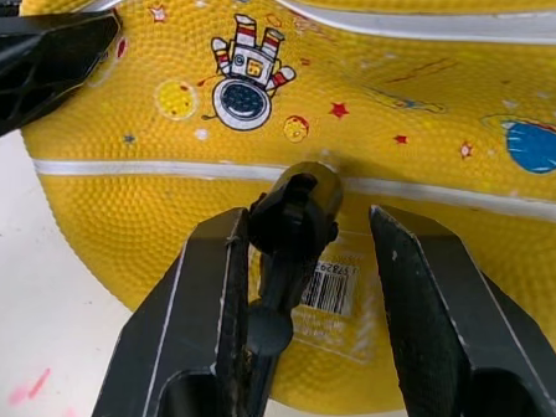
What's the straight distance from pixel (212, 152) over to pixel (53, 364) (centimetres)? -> ~14.1 cm
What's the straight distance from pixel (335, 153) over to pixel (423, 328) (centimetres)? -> ~6.5 cm
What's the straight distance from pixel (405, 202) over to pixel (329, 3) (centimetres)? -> ~5.7 cm
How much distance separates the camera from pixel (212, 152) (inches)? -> ~5.6 in
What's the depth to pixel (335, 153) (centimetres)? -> ~13.0 cm
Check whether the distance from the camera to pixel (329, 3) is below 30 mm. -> no
